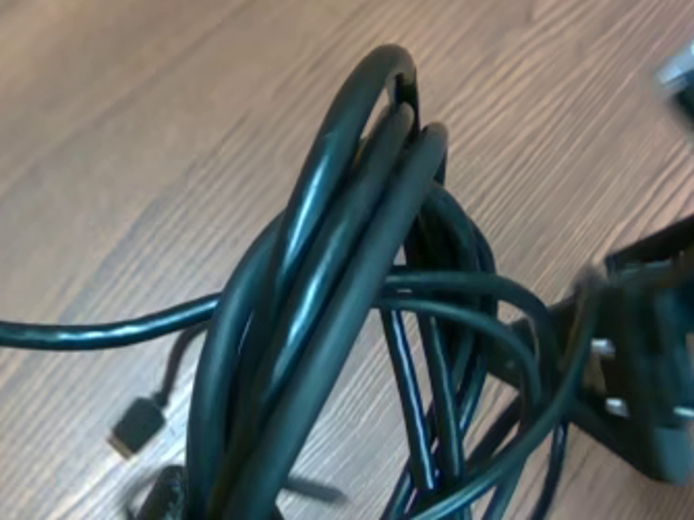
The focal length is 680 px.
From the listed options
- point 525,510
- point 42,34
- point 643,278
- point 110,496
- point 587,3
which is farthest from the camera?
point 587,3

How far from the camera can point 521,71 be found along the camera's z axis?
2.011 feet

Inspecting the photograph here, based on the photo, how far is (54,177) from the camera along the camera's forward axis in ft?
1.715

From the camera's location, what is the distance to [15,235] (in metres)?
0.497

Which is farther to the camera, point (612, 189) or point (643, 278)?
point (612, 189)

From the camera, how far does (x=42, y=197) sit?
513 mm

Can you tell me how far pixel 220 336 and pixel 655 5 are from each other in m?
0.692

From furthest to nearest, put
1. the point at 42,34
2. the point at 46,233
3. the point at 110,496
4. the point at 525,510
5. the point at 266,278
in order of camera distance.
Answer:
the point at 42,34, the point at 46,233, the point at 525,510, the point at 110,496, the point at 266,278

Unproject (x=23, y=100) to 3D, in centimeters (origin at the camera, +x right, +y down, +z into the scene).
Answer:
(-28.2, -14.1, 55.1)

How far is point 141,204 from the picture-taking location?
52.1cm

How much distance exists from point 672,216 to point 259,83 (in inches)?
13.49

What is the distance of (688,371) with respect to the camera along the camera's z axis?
223mm

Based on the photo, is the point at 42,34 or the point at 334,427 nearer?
the point at 334,427

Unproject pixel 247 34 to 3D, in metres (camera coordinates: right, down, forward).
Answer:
(-0.091, -0.205, 0.605)

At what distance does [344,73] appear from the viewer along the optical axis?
595mm

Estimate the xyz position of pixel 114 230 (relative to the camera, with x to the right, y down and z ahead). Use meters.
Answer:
(-0.183, -0.023, 0.509)

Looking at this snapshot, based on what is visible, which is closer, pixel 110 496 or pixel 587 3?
pixel 110 496

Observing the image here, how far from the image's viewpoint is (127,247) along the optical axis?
50.4 cm

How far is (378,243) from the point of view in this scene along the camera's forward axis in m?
0.083

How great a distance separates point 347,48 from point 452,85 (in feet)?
0.320

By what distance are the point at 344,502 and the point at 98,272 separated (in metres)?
0.244

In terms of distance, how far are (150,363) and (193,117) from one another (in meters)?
0.218

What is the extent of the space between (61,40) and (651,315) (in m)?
0.551
